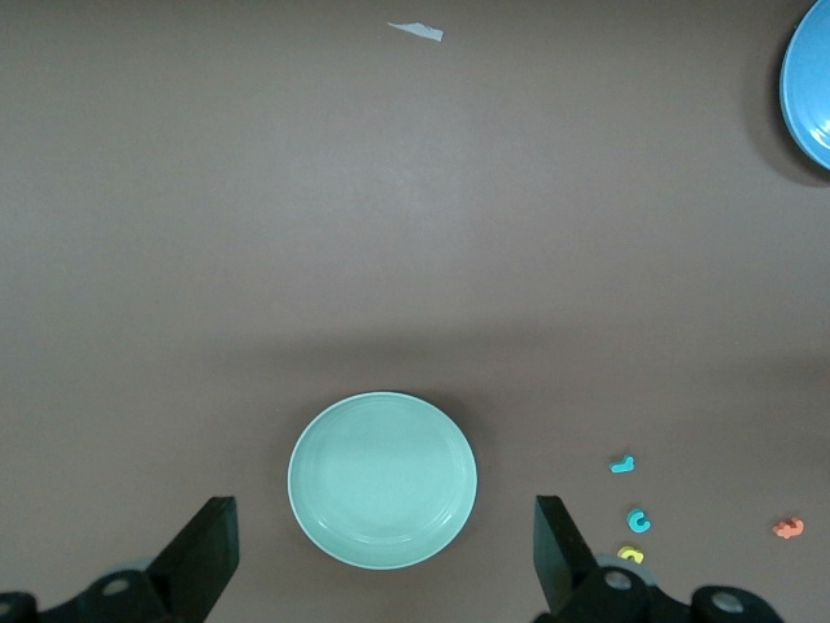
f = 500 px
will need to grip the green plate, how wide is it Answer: roughly 0.198 meters
